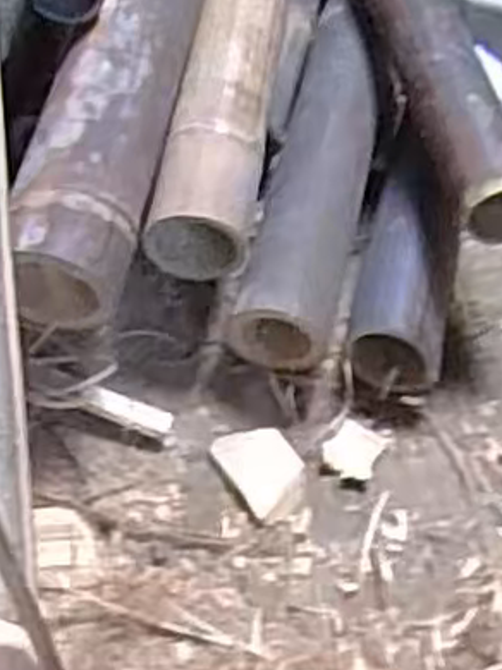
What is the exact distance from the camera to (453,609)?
67.3cm

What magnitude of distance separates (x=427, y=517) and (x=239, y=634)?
0.137 m

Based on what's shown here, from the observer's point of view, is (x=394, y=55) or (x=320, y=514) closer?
(x=320, y=514)

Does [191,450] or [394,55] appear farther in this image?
[394,55]

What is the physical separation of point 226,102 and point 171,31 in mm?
62

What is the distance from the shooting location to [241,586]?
0.665 m

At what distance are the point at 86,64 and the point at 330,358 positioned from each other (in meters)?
0.250

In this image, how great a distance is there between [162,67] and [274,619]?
343 millimetres

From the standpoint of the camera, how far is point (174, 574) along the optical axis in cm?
66.4

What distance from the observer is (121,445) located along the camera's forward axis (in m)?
0.707

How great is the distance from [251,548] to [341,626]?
6.4cm

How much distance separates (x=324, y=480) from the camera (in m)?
0.710

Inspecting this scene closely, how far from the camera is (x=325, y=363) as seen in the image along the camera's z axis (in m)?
0.739

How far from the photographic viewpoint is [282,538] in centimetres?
68.6

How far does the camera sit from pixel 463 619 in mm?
670

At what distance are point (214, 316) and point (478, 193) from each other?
0.195 meters

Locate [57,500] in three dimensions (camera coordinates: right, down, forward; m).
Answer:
(-0.118, 0.098, 0.680)

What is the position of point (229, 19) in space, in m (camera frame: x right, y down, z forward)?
(-0.014, -0.225, 0.767)

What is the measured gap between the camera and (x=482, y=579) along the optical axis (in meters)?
0.684

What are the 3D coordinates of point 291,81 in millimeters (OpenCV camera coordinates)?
(33, -198, 851)
